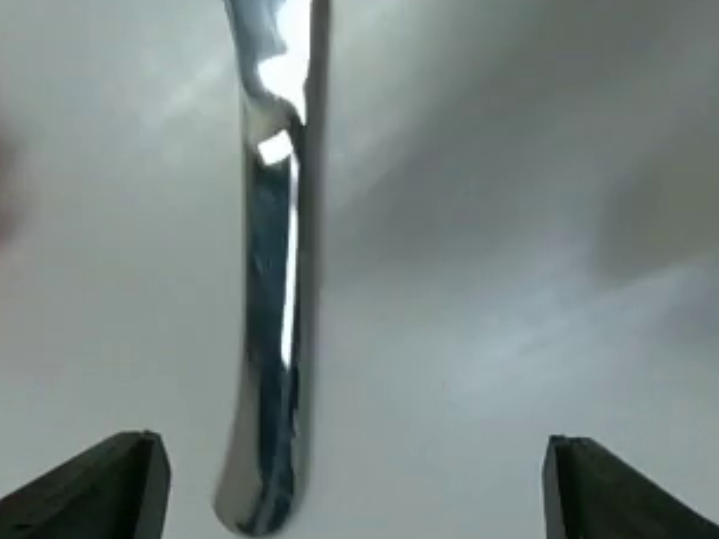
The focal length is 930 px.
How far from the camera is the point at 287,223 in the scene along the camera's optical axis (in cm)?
17.6

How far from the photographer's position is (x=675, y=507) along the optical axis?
0.106m

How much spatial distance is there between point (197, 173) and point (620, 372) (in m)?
0.088

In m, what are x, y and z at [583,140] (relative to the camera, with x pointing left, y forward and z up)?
(-0.036, 0.150, 0.021)

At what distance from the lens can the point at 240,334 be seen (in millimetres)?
196

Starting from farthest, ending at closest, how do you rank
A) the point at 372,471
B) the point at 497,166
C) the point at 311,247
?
the point at 372,471 > the point at 311,247 > the point at 497,166

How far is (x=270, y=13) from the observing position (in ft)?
0.509

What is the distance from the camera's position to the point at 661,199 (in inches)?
5.95

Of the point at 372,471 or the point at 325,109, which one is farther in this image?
the point at 372,471

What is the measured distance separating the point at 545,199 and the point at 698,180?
0.98 inches

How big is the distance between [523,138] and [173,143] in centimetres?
6.6

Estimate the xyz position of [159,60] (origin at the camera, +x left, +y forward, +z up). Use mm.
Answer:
(35, 168, 37)

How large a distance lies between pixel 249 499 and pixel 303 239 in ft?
0.257

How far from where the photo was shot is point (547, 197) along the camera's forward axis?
157mm

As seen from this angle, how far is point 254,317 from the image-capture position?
0.627ft

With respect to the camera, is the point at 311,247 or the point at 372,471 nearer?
the point at 311,247

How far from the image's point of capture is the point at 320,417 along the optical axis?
0.201 meters

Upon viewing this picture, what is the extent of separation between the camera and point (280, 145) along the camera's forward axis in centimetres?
16.8

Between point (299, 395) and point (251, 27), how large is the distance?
7.9cm

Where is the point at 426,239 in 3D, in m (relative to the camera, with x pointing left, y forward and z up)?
(-0.012, 0.169, 0.005)

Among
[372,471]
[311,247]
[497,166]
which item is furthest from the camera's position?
[372,471]

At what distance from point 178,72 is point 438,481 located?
101 millimetres
